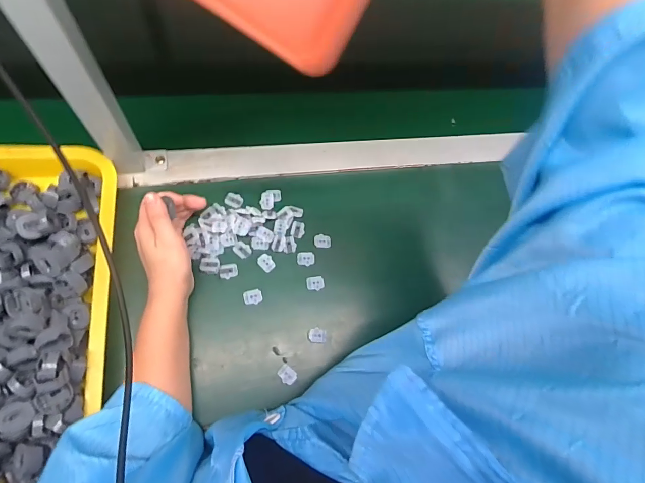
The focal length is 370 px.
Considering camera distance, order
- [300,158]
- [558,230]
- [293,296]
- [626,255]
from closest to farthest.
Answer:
1. [626,255]
2. [558,230]
3. [293,296]
4. [300,158]

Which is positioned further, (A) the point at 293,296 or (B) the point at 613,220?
(A) the point at 293,296

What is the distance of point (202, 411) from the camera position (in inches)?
15.29

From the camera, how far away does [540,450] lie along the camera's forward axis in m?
0.183

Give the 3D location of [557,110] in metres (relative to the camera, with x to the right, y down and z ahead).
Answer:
(0.172, -0.096, 0.268)

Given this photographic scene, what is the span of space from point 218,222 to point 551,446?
0.383 meters

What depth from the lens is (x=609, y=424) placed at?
17.4cm

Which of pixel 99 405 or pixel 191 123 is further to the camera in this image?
pixel 191 123

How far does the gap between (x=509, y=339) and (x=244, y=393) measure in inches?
11.25

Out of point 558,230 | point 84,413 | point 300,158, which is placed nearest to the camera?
point 558,230

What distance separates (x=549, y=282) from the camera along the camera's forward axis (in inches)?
9.30

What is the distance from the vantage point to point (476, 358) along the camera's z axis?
0.256 m

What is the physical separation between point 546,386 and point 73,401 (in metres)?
0.397

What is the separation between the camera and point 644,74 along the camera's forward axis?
0.742ft

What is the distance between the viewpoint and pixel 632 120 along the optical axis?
0.236 metres

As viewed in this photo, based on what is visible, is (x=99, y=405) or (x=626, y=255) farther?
(x=99, y=405)

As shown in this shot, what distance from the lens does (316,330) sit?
447 millimetres

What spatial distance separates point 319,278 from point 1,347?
32.6cm

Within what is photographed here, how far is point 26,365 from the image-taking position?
350mm

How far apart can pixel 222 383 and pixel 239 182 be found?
251 mm

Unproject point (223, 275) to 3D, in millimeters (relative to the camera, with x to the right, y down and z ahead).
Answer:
(-121, 41, 447)

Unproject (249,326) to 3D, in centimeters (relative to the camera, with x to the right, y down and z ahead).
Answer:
(-8.7, 10.2, 43.6)

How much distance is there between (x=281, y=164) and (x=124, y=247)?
23.5 centimetres
